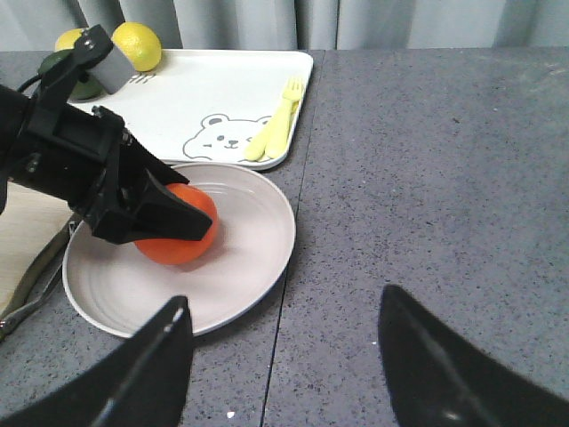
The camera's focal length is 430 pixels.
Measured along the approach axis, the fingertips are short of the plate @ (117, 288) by 22.3cm.
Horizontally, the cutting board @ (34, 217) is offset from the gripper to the left.
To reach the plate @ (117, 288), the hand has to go left.
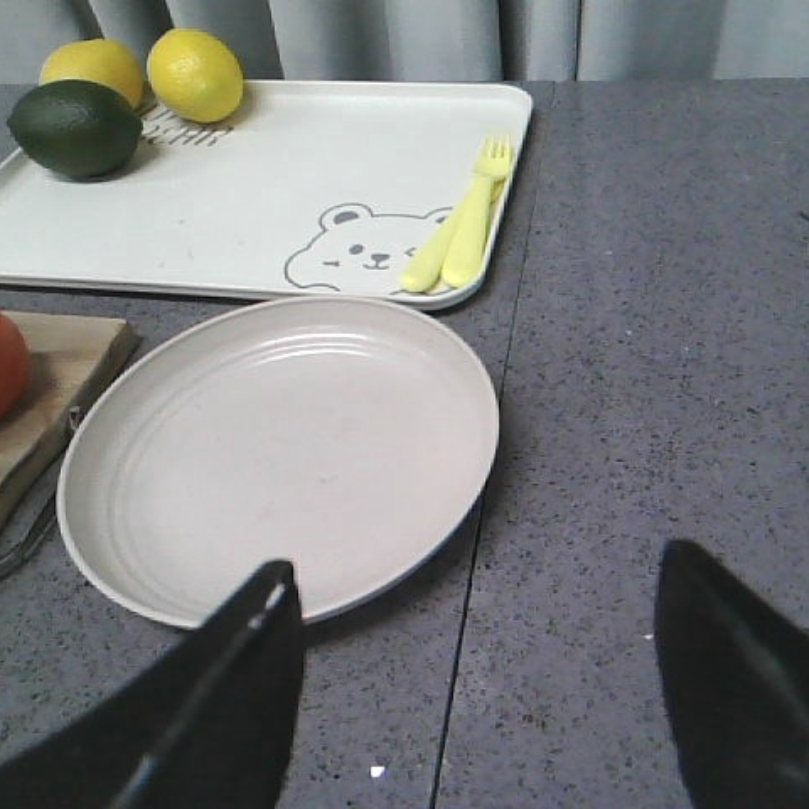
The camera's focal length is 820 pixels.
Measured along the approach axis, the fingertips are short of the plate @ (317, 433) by 27.4cm.
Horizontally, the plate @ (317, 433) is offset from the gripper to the left.
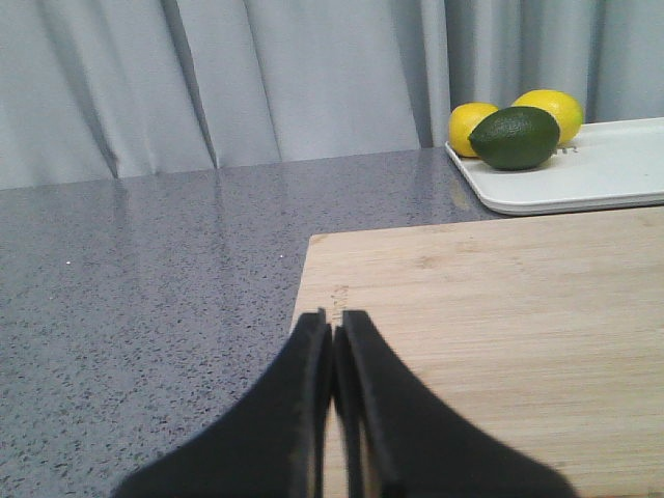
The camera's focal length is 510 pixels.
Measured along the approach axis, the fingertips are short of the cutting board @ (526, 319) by 12.0cm.
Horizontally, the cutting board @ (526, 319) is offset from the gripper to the right.
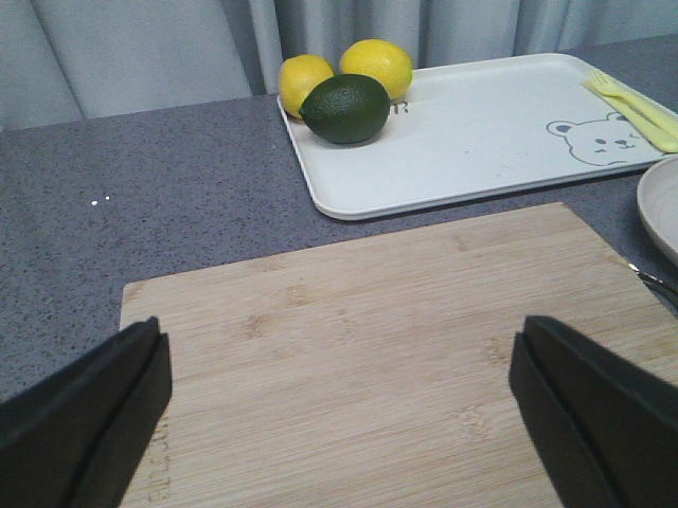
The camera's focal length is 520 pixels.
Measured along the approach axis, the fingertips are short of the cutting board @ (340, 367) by 14.4cm.
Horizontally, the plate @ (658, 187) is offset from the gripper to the right.
